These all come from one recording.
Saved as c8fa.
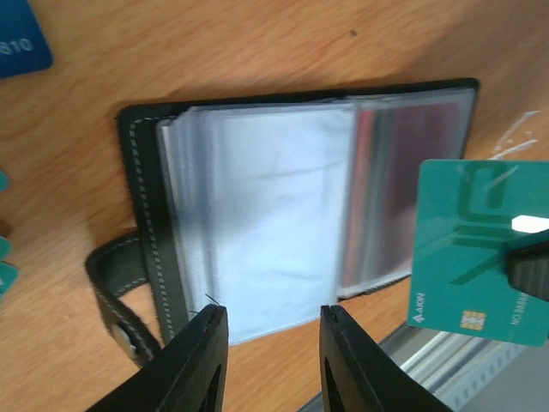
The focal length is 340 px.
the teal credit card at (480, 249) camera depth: 13 cm
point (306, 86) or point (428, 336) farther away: Point (428, 336)
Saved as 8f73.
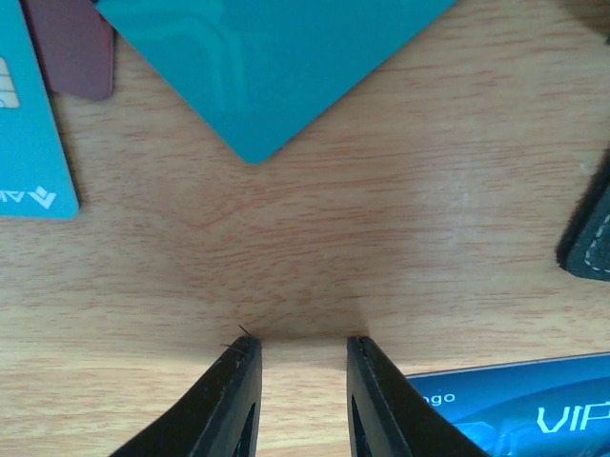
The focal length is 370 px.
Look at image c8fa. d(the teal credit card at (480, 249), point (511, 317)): 3 cm
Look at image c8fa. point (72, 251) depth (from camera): 11 cm
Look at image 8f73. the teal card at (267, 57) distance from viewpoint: 6 cm
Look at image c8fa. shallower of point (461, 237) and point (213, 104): Point (213, 104)
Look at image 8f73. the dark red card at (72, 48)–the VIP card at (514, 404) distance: 13 cm
